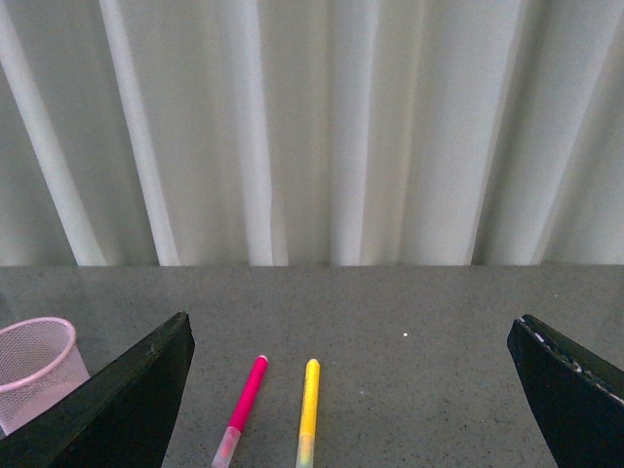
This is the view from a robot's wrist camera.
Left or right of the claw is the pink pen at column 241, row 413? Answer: Left.
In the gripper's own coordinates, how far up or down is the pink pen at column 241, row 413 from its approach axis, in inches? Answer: 11.0 in down.
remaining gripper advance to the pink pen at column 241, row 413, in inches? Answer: 6.8 in.
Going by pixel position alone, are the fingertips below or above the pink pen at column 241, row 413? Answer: Above.
